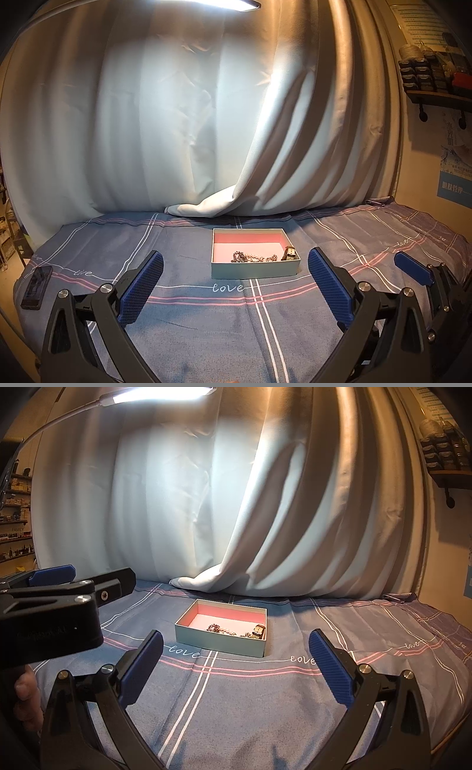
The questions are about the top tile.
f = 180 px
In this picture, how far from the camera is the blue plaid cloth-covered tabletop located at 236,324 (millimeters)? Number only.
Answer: 252
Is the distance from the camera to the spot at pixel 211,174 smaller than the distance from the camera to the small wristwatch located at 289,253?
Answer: Nope.
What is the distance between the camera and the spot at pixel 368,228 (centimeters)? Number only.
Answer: 54.8
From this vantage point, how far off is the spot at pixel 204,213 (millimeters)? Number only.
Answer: 561
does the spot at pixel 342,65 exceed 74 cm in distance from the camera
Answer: Nope.
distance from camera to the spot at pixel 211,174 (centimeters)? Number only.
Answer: 62.3
